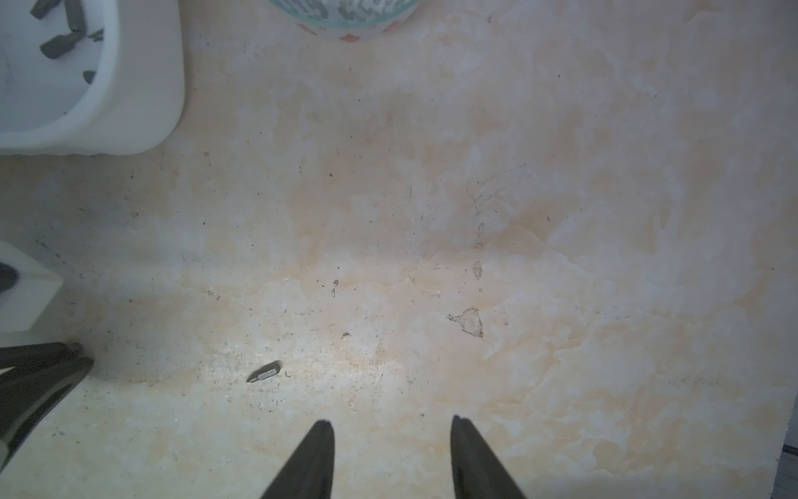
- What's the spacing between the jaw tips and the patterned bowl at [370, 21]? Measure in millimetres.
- 158 mm.
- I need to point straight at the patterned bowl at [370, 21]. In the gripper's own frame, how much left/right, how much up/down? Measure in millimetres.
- Left by 17 mm, up by 122 mm.
